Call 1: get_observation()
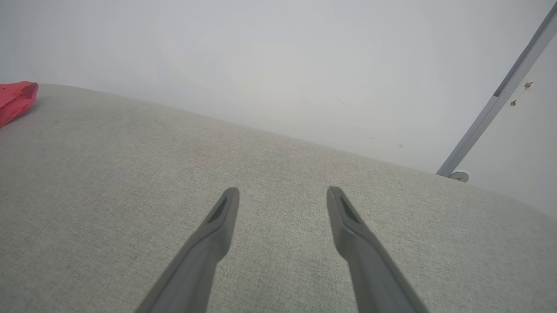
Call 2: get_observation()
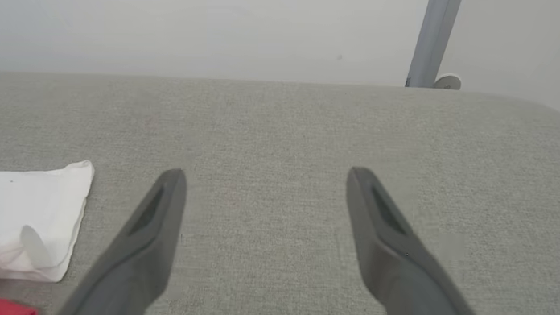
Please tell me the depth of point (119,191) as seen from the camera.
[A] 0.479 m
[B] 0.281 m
B
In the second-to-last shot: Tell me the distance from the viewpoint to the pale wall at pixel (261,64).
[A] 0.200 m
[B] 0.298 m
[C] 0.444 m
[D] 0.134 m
C
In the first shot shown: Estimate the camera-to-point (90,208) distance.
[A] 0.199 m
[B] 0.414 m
A
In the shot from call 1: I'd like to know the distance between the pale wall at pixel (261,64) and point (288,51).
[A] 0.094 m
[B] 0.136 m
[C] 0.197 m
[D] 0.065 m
D
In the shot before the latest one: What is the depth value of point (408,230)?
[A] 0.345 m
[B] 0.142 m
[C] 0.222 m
C
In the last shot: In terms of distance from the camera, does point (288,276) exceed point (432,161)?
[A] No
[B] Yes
A
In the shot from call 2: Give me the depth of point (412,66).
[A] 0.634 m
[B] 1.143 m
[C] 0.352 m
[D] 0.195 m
A
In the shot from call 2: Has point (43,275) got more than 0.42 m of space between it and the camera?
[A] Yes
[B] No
B
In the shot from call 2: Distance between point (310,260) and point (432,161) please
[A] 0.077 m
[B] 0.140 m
B
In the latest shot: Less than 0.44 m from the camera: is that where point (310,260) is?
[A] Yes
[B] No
A
